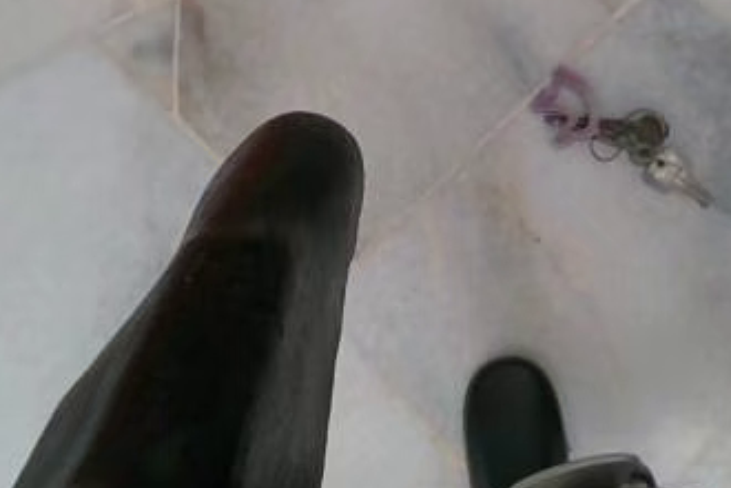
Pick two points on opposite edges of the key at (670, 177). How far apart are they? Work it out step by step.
Real size ≈ 4.4 cm
Endpoints: (653, 160), (696, 202)
Apparent size = sqrt((696 - 653)^2 + (202 - 160)^2) = 60 px
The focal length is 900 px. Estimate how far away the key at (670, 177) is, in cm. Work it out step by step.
Depth = focal length * real size / apparent size = 900 * 4.4 / 60 = 66.0 cm
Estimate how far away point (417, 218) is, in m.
0.666
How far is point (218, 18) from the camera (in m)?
0.679
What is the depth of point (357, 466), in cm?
64.9
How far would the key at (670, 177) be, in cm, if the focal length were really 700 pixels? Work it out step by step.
Depth = focal length * real size / apparent size = 700 * 4.4 / 60 = 51.3 cm
